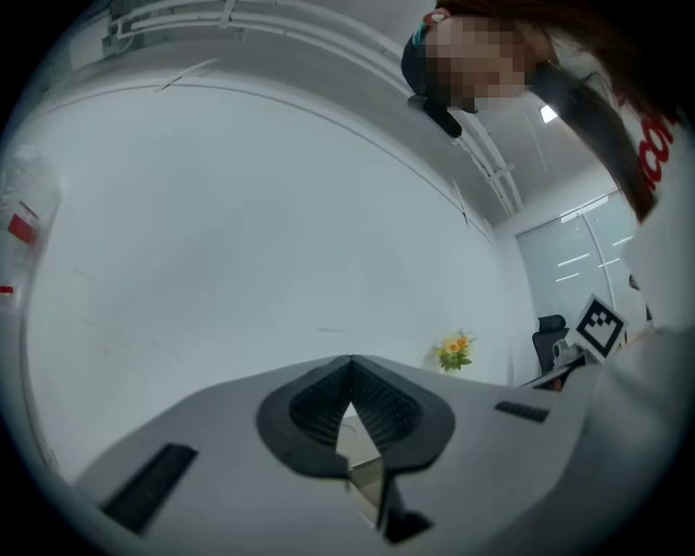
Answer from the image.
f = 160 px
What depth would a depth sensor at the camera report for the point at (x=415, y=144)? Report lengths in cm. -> 130.1 cm
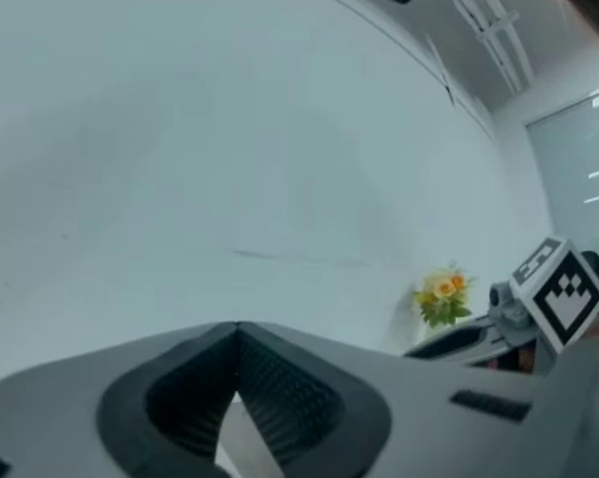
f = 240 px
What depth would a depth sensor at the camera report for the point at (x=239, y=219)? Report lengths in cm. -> 40.0 cm
